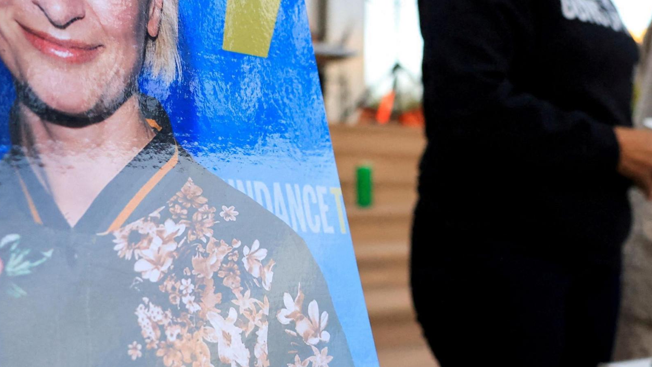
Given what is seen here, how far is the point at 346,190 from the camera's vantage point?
504cm

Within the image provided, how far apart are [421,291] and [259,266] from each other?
0.49m

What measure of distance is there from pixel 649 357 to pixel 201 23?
2.95 ft

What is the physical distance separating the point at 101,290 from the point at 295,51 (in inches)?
11.6

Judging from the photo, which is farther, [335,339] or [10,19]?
[335,339]

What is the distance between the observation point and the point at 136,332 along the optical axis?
25.8 inches

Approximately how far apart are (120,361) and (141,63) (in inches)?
8.5

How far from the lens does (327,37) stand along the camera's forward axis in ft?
32.8

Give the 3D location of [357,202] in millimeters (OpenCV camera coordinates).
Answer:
(156, 91, 4755)

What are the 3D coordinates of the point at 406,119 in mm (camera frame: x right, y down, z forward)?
(704, -554, 8478)

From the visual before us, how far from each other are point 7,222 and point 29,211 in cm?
2

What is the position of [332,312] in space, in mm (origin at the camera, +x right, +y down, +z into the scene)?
(6, 102, 781)

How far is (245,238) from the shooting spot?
743 millimetres

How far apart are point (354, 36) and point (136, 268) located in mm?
9636

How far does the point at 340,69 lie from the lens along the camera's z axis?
10148 millimetres

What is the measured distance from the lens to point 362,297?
795mm

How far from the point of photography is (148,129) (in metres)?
0.72

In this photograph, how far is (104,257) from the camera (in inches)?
25.8

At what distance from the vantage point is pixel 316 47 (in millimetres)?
9557
